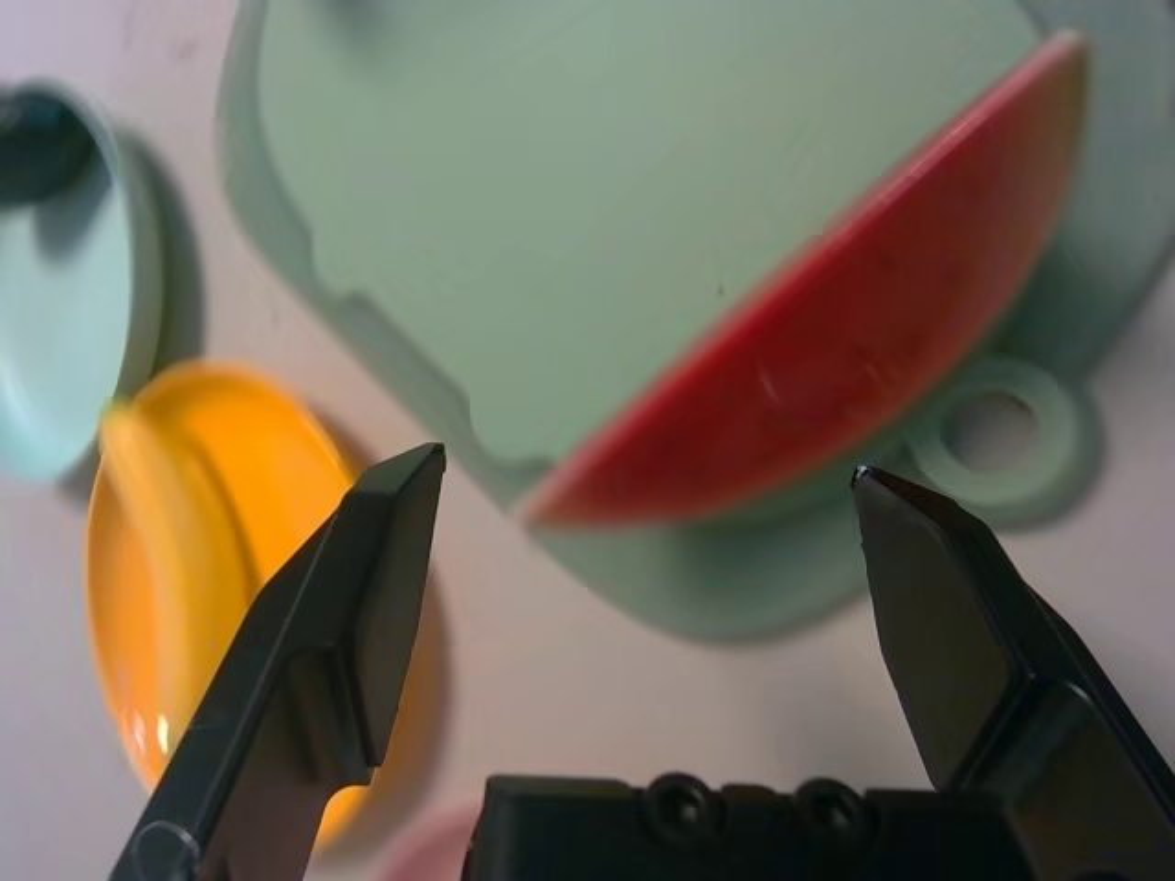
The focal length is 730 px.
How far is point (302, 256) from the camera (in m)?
0.30
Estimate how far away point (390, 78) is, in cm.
27.8
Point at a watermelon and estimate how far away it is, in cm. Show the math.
Pixel: (827, 368)
Opposite edges: (627, 525), (1076, 138)
Span in the image = sqrt((1076 - 627)^2 + (525 - 138)^2) = 593 px
True span: about 10.9 cm
Distance from the camera = focal length * true span / span in the image = 730 * 10.9 / 593 = 13.4 cm
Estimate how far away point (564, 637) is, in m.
0.24
